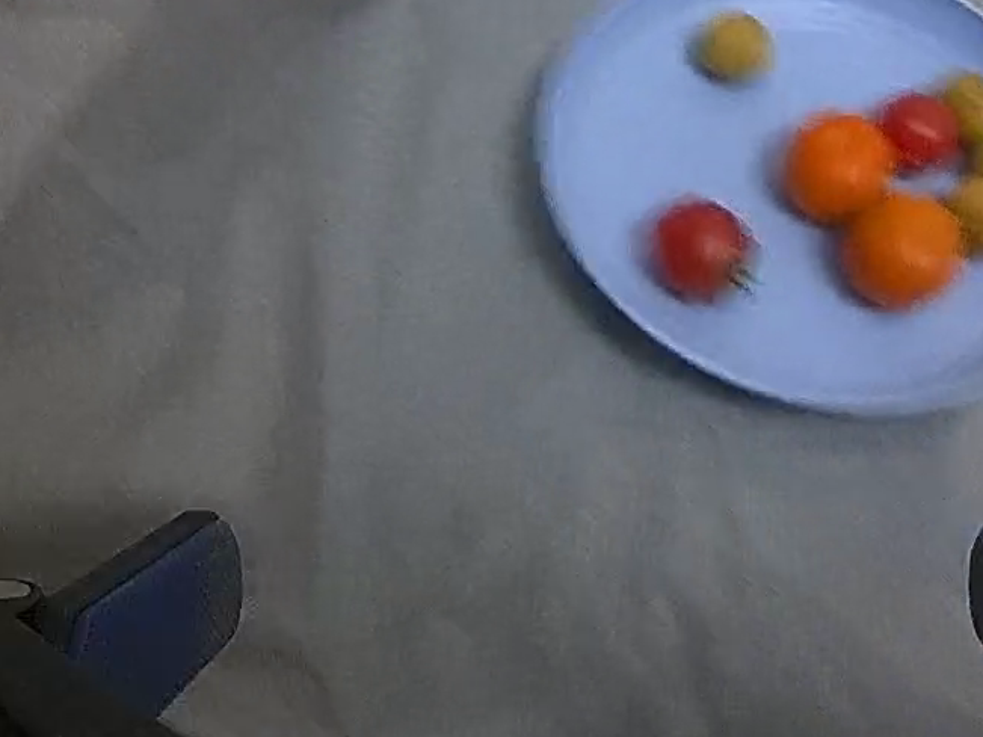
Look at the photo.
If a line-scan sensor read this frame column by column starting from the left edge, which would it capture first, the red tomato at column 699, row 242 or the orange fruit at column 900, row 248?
The red tomato.
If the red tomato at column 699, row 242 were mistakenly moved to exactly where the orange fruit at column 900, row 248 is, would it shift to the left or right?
Right.
